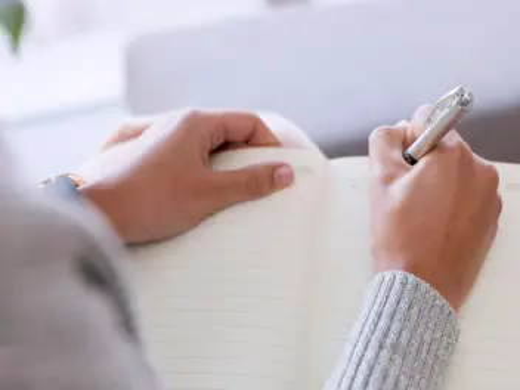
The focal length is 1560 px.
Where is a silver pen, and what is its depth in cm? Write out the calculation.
Location: (440, 123)
Edge pixels: (408, 163), (467, 90)
Span in the image = sqrt((467 - 408)^2 + (163 - 90)^2) = 94 px
Physical span ≈ 6.5 cm
Depth = focal length * physical span / span in the image = 1560 * 6.5 / 94 = 107.9 cm
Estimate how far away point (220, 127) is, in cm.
115.1
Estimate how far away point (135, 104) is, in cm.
147.9
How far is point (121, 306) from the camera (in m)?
0.765
